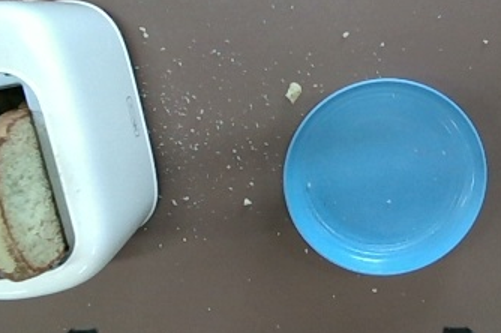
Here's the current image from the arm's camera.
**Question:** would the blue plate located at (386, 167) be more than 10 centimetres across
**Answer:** yes

